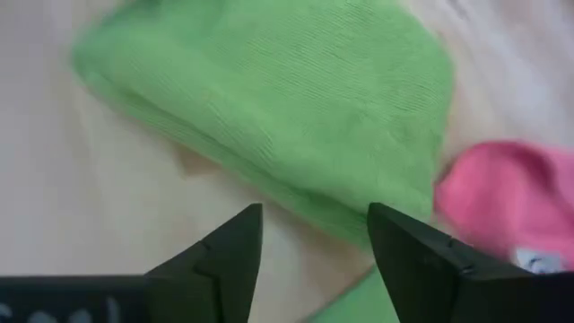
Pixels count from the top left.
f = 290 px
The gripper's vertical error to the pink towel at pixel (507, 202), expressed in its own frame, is 2.7 centimetres down.
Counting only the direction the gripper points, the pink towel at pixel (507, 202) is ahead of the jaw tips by 5.7 centimetres.
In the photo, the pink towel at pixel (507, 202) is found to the right of the gripper.
